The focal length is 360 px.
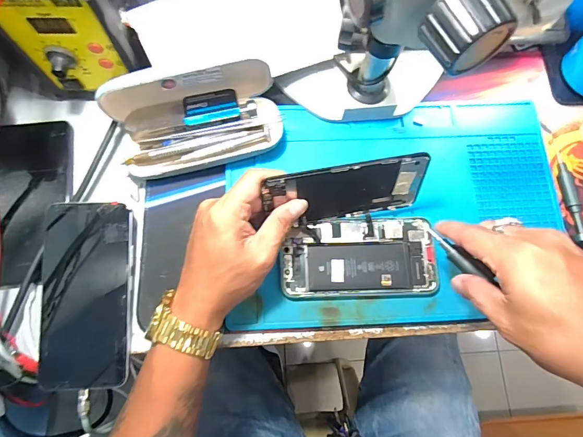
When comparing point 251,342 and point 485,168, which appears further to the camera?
point 485,168

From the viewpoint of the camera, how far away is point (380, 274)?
1.130ft

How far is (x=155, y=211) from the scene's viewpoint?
366 millimetres

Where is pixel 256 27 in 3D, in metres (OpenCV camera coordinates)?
(-0.035, -0.190, 0.360)

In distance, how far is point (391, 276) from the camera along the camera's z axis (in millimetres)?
346

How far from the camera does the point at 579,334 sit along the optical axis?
0.649 ft

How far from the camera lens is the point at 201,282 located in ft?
0.95

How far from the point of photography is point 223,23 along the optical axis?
1.167 ft

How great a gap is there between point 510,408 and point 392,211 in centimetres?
95.2

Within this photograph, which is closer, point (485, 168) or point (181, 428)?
point (181, 428)

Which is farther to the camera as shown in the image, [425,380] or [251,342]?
[425,380]

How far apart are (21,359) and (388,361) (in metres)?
0.42

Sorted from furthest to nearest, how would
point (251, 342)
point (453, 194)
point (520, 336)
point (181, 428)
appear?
1. point (453, 194)
2. point (251, 342)
3. point (181, 428)
4. point (520, 336)

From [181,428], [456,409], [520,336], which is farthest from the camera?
[456,409]

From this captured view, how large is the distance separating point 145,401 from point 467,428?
0.41 metres

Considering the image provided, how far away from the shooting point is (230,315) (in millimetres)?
338

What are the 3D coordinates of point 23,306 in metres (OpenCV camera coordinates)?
(-0.241, 0.079, 0.325)

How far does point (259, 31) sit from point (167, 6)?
8.8cm

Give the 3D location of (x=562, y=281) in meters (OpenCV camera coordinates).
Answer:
(0.155, 0.036, 0.207)

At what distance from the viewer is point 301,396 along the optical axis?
0.98m

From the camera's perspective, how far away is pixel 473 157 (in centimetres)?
38.5

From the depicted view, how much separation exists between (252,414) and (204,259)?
327mm

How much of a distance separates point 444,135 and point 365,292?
0.632 ft
